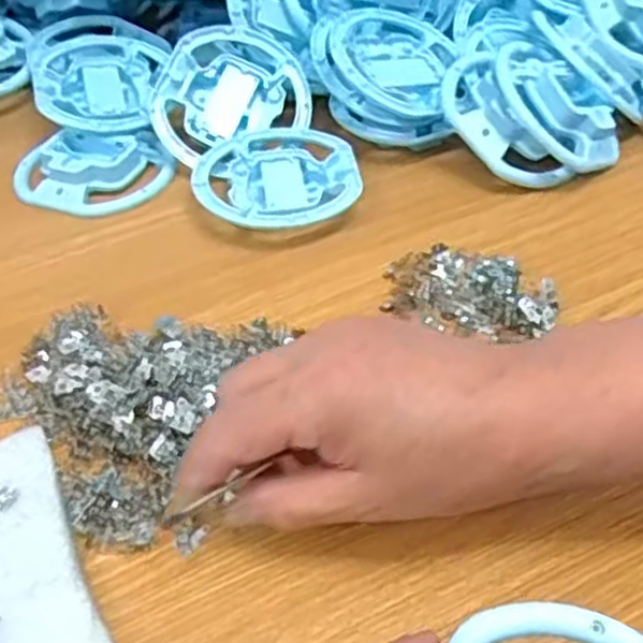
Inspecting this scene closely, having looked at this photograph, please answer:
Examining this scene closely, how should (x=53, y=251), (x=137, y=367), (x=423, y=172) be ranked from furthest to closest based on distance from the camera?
1. (x=423, y=172)
2. (x=53, y=251)
3. (x=137, y=367)

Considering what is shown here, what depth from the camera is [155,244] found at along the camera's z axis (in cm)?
48.8

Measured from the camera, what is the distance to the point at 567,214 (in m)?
0.50

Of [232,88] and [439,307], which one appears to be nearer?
[439,307]

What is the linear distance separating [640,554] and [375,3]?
16.46 inches

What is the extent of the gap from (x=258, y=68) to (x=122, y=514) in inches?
13.63

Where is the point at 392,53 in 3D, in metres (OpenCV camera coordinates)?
(0.049, -0.187, 0.560)

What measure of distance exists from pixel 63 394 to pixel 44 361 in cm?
2.9

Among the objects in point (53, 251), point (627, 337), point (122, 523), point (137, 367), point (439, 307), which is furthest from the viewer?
point (53, 251)

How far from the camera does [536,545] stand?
0.33 m

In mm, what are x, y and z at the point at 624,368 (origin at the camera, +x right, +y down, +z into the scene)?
(105, 16, 277)

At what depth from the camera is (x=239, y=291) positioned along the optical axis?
45.7cm

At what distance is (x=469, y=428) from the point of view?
26.9 centimetres

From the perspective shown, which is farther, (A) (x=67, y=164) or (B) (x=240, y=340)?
(A) (x=67, y=164)

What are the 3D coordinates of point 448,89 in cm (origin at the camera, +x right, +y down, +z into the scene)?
(8.3, -15.3, 52.8)

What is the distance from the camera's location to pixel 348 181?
49.8 centimetres

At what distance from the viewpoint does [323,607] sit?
1.015 feet

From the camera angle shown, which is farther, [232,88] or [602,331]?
[232,88]

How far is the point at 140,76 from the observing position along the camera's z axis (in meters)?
0.60

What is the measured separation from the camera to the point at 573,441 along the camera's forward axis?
27.4 cm

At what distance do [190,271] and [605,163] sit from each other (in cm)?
28.8

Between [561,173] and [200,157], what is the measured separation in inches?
9.25

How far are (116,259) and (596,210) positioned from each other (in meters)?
0.30
